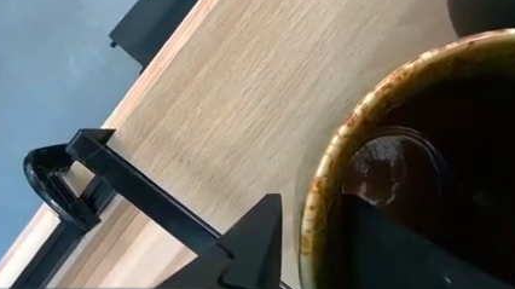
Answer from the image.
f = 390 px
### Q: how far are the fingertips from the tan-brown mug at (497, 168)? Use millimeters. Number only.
88

